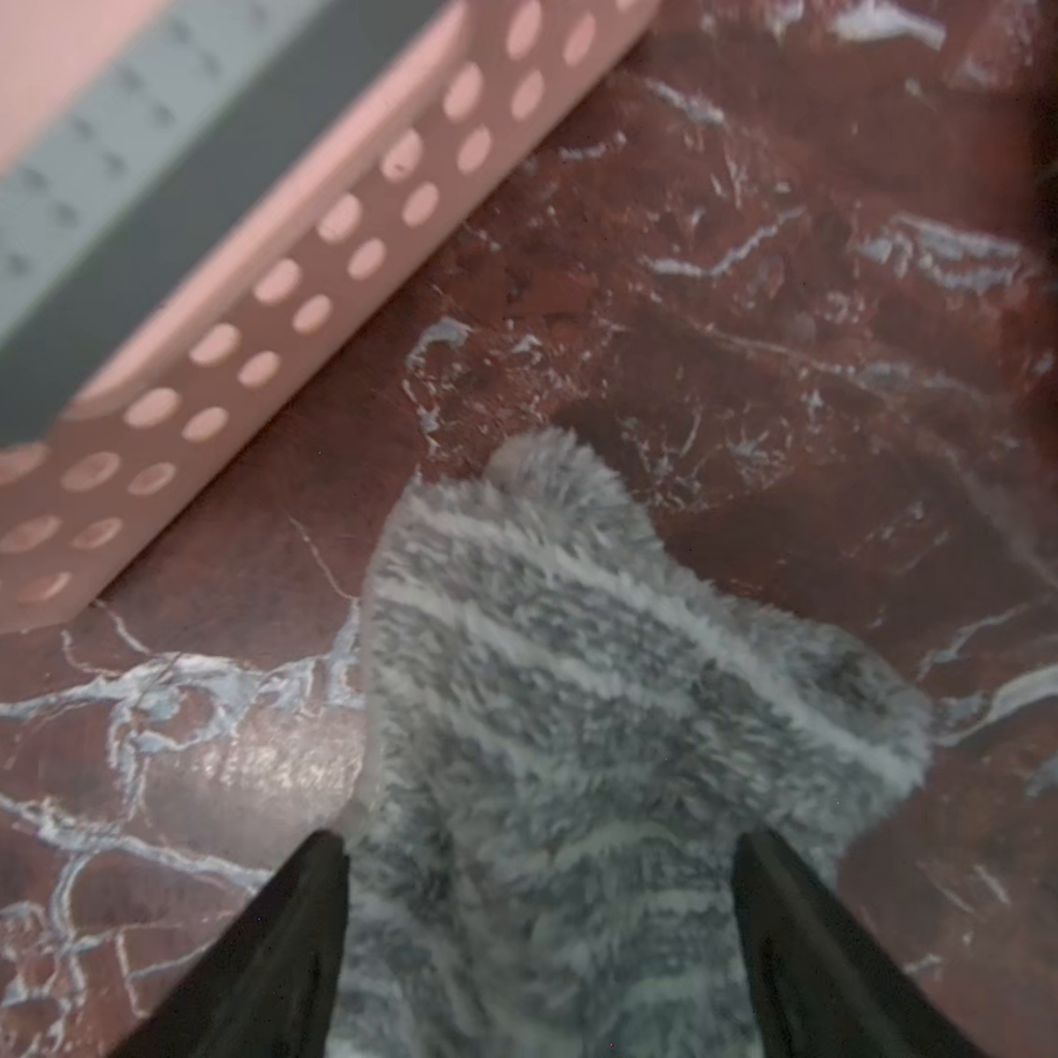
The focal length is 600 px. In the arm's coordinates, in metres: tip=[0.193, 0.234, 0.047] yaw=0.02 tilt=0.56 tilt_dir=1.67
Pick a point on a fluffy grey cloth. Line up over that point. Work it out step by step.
Fluffy grey cloth: pixel (609, 718)
Spot straight below the gripper: (551, 779)
Offset right in the picture ≈ 0.010 m
Offset up in the picture ≈ 0.022 m
Picture right, in the arm's axes = (cos(yaw), sin(yaw)) = (cos(0.02), sin(0.02)) = (1.000, 0.020)
Picture up, in the arm's axes = (-sin(yaw), cos(yaw)) = (-0.020, 1.000)
Move = offset right × picture right + offset up × picture up = 0.010 × (1.000, 0.020) + 0.022 × (-0.020, 1.000) = (0.010, 0.022) m
Goal = tip + move = (0.193, 0.234) + (0.010, 0.022) = (0.203, 0.256) m
Distance to move = √(0.010² + 0.022²) = 0.024 m
Lined up already (within 0.02 m)? 0.024 ≥ 0.02, so no
